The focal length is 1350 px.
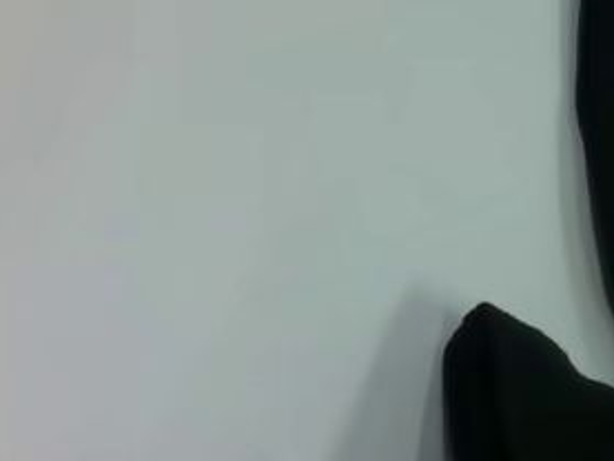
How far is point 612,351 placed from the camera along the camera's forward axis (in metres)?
0.27

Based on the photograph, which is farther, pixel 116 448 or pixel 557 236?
pixel 557 236

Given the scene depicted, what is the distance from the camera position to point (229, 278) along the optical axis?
0.22 meters

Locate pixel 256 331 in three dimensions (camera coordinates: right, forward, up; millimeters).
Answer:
(-8, 221, -17)

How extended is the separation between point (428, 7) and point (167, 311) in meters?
0.11

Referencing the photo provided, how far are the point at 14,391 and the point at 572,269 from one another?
131 millimetres

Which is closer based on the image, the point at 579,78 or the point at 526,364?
the point at 526,364

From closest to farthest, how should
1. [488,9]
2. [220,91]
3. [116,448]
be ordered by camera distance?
[116,448]
[220,91]
[488,9]

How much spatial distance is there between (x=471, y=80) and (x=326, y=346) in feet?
0.28

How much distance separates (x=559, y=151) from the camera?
297 mm

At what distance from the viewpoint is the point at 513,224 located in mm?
274

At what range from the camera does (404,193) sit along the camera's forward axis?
25.9cm

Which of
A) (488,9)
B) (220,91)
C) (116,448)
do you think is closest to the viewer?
(116,448)

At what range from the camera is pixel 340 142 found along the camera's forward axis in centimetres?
25.6

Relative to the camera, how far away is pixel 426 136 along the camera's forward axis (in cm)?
27.2

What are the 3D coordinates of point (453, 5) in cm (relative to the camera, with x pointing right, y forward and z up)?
(3.3, 30.0, 5.0)

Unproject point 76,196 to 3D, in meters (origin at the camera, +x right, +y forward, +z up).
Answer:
(-0.036, 0.214, 0.005)

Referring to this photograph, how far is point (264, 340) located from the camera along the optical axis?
22.1cm

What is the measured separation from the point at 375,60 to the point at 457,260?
0.05m

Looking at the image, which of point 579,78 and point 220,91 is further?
point 579,78

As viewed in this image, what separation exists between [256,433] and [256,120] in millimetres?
62

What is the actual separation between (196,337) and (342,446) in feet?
0.10

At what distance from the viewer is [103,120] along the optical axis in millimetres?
225
